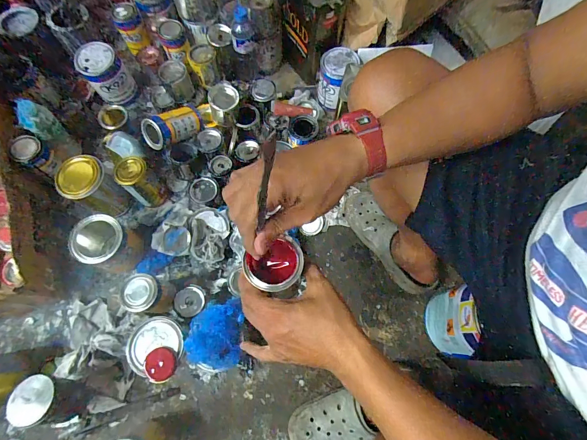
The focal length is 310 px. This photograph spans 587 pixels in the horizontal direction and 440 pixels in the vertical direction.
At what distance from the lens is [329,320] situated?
0.334 meters

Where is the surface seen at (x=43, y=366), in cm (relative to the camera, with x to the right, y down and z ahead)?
(-53.3, 31.2, 66.6)

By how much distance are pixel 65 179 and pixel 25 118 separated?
0.162 m

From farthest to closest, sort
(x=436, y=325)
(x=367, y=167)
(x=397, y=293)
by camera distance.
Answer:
(x=397, y=293) → (x=436, y=325) → (x=367, y=167)

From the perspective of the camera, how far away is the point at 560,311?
31.1 centimetres

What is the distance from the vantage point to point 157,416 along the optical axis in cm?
65.5

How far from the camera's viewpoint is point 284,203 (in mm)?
300

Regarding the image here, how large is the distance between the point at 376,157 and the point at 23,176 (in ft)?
2.599

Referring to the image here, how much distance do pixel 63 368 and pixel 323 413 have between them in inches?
21.54

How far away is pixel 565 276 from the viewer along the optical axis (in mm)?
307

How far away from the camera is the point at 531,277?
32.4 cm

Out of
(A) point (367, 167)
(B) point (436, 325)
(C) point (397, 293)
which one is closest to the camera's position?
(A) point (367, 167)

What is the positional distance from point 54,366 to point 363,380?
0.703 metres

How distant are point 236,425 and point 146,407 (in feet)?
0.637

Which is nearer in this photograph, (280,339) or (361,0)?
(280,339)

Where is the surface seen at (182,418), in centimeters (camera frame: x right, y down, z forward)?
(-23.4, 42.0, 66.2)

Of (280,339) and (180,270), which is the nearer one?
(280,339)

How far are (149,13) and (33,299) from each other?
79.6 cm

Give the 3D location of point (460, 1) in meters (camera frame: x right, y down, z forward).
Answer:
(0.413, -0.538, 0.772)

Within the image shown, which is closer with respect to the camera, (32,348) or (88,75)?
(32,348)

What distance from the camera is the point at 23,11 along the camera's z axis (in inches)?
33.15

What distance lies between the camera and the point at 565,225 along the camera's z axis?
0.322 meters

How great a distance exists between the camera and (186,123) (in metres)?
0.761
